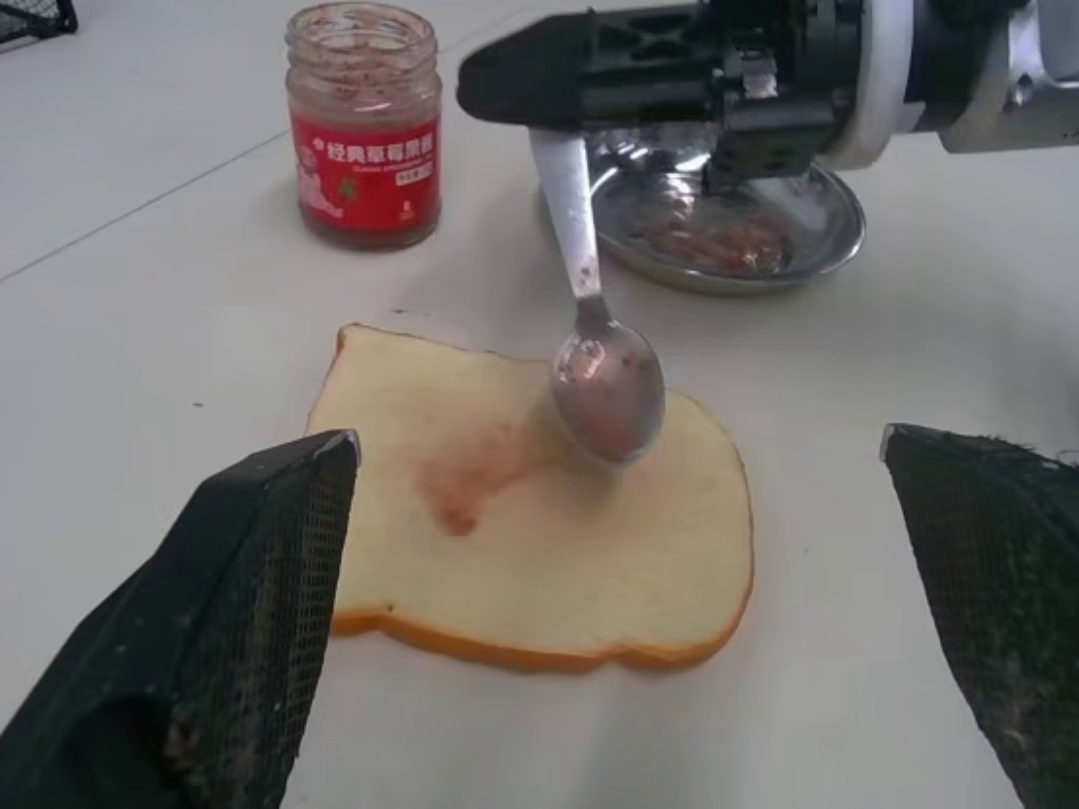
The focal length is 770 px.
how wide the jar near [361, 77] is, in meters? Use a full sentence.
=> The jar near [361, 77] measures 0.054 m across.
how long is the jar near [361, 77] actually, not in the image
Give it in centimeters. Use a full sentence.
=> The estimated length of the jar near [361, 77] is 9.1 cm.
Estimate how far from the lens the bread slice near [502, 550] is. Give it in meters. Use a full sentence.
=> Relative to the camera, the bread slice near [502, 550] sits at a depth of 0.202 m.
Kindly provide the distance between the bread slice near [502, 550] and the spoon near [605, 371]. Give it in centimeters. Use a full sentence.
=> In the real scene, the bread slice near [502, 550] and the spoon near [605, 371] are separated by 5.4 cm, point to point.
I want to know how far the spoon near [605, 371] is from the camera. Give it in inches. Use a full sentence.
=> Relative to the camera, the spoon near [605, 371] sits at a depth of 7.8 in.
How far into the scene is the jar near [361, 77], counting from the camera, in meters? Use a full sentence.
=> Looking through the camera, the jar near [361, 77] is about 0.263 m away.
